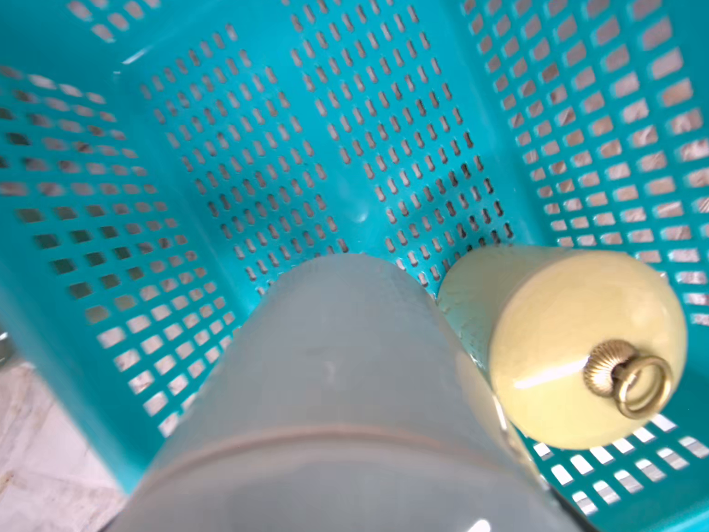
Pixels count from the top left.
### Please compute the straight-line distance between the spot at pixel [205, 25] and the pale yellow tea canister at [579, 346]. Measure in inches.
Roughly 9.6 inches

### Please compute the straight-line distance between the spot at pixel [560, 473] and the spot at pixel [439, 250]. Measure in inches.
Roughly 5.0 inches

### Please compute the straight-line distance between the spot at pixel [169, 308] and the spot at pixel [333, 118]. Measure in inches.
Roughly 5.5 inches

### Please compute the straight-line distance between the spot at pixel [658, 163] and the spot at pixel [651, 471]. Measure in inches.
Roughly 5.2 inches

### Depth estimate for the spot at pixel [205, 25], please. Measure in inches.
Roughly 7.2 inches

